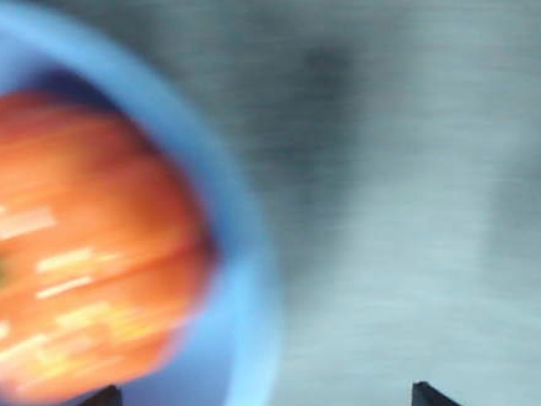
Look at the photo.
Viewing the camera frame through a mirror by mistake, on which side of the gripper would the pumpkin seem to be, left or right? Right.
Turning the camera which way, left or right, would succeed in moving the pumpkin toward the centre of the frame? Left.
